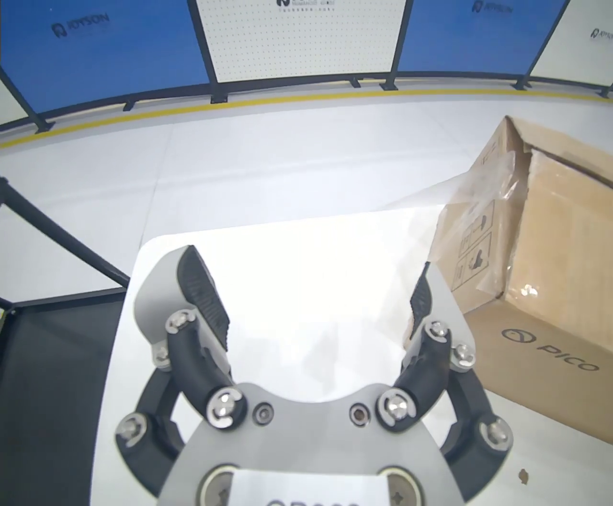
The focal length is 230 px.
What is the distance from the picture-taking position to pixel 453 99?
6.180 feet

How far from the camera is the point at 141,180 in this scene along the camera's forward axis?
4.325 ft

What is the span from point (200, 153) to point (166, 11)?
2.982ft

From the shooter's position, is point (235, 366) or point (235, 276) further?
point (235, 276)

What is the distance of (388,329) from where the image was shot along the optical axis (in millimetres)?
274

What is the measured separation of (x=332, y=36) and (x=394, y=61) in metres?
0.581

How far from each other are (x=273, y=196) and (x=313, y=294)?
1.053 m

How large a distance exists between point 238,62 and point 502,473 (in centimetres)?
230.5

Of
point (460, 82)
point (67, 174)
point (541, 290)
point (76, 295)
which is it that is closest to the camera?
point (541, 290)

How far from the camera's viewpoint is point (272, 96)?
183.6 centimetres

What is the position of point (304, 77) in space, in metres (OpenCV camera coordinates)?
(-0.058, -1.437, 1.826)

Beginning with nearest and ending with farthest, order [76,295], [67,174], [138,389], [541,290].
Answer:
[541,290] < [138,389] < [76,295] < [67,174]

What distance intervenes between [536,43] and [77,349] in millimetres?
3577

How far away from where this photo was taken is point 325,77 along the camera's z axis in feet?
6.087

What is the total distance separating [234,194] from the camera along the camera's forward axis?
1265mm

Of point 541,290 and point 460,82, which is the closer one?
point 541,290

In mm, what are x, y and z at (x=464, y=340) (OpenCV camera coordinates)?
(57, 33, 83)

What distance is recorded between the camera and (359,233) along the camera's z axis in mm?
345

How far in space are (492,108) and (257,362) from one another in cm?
262.9

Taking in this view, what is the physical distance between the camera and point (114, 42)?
1.358 metres

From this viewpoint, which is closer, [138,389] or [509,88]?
[138,389]

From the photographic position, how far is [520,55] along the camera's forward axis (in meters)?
1.855

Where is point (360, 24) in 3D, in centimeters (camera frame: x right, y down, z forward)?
(35.4, -167.3, 157.6)
